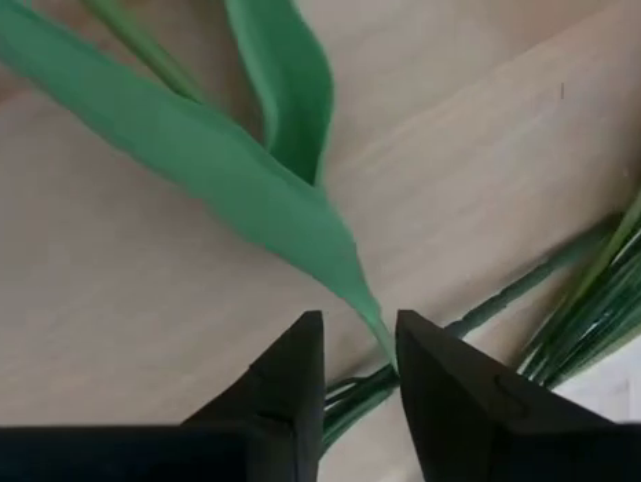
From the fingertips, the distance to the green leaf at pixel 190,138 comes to 2 inches.
